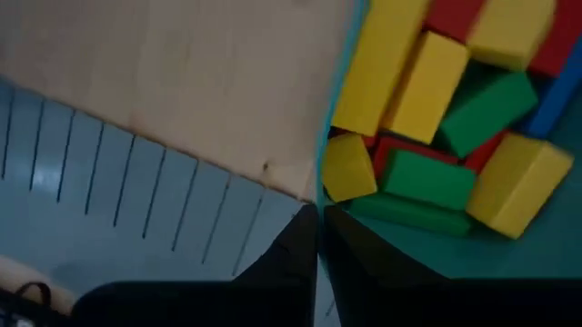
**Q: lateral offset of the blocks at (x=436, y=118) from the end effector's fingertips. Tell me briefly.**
For the blocks: 8.7cm to the right.

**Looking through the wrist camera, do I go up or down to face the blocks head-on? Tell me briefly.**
Direction: up.

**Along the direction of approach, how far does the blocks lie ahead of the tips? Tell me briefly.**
Still 10.1cm.

